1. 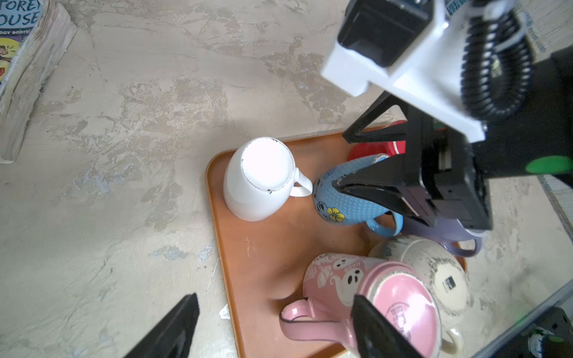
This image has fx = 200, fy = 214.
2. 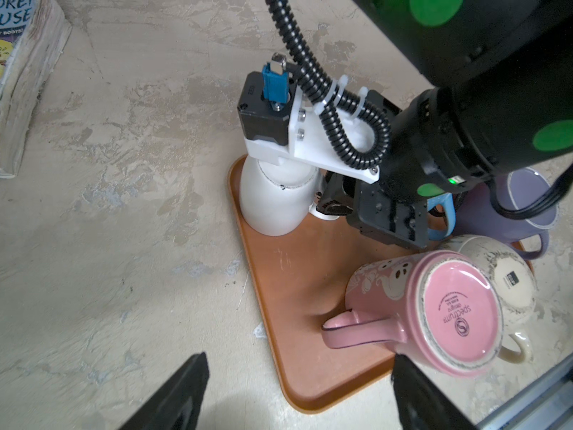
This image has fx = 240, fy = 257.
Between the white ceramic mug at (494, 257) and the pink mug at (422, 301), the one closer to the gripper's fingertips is the pink mug.
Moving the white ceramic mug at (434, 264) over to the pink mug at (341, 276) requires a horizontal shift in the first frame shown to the left.
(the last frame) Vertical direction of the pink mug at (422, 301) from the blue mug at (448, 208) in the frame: down
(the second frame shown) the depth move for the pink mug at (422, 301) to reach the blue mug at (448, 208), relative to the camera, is farther
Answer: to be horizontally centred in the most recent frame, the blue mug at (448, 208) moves left.
